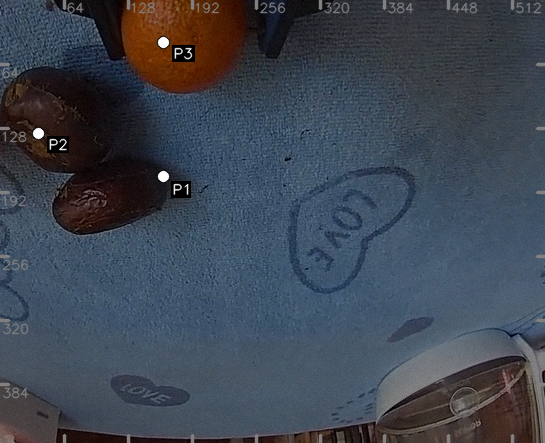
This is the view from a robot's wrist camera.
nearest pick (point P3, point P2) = point P3
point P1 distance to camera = 6 inches
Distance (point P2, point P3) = 2 inches
